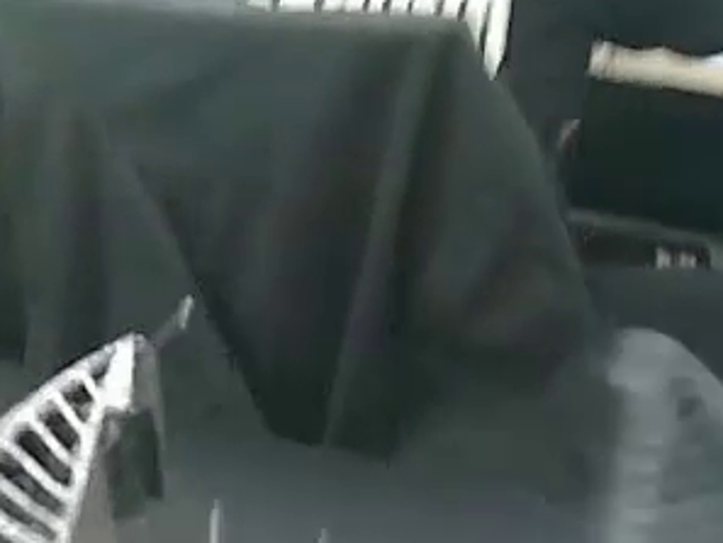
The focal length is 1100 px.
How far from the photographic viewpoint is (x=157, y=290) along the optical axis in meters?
0.57

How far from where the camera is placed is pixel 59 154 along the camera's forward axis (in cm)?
55.9

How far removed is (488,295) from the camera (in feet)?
1.78

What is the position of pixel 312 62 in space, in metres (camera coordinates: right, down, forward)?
(-0.023, -0.099, 0.518)

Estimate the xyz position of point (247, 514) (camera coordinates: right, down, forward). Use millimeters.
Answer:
(-52, 111, 507)

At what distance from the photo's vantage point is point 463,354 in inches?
21.88

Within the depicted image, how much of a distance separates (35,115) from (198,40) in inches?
3.92

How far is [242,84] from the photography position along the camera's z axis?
0.53 m

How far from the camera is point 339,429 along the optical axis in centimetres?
57.0

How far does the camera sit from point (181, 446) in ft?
1.81

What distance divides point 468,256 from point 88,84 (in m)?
0.21

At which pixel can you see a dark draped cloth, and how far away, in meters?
(227,191), 0.549 meters

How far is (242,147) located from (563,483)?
8.98 inches

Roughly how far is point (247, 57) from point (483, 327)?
17.5cm

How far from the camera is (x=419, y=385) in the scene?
570 millimetres
